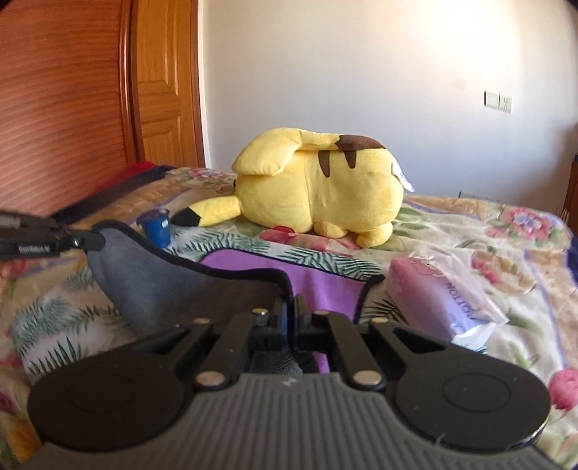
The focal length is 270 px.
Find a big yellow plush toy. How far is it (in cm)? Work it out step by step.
Location: (318, 188)
Edge pixels: (295, 233), (309, 131)
Size in the image = √((309 - 295)² + (233 - 131)²) = 103 px
Real size ≈ 22.1 cm
Depth = focal length · real size / size in the image = 270 · 22.1 / 103 = 57.9 cm
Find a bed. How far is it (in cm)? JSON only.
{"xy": [439, 232], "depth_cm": 56.6}
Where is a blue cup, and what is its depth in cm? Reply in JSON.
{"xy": [157, 226], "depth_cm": 46.2}
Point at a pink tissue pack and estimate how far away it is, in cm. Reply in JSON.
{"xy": [444, 293], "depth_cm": 26.8}
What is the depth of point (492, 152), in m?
1.093
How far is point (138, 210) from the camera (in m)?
0.643
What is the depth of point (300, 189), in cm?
54.7
